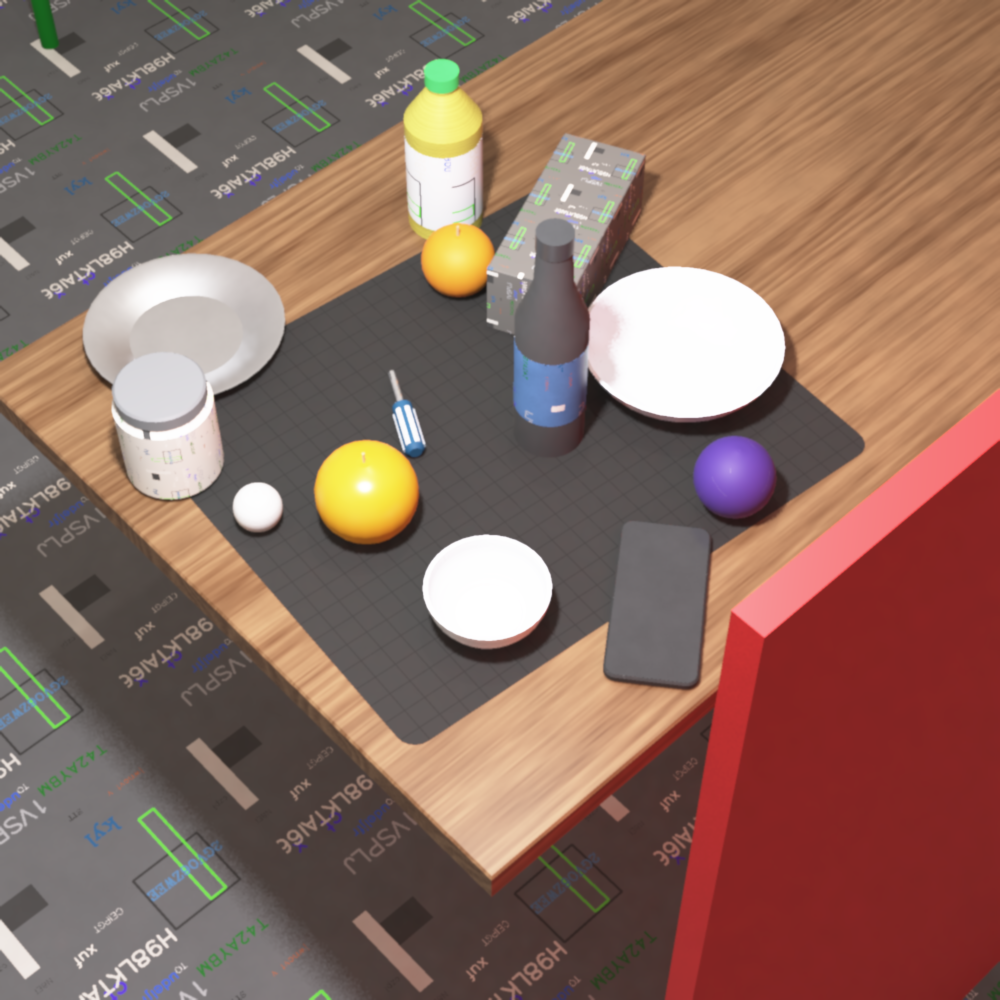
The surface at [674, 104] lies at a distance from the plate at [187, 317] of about 0.5m.
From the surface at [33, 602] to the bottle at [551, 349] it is 1.1m.
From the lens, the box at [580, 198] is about 1.7m away.
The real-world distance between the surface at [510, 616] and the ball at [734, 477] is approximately 0.2m.
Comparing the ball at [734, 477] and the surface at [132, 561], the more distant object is the surface at [132, 561].
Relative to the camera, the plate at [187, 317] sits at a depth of 1.7m.
